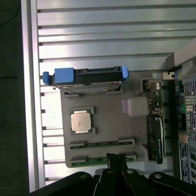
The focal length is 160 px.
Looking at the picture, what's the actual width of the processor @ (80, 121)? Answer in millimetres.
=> 45
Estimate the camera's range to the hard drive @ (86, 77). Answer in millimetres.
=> 227
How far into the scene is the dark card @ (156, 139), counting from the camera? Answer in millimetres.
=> 304
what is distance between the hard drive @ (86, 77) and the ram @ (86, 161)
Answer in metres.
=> 0.213
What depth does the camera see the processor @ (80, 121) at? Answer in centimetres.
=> 35.7
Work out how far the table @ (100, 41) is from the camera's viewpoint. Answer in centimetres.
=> 38.6
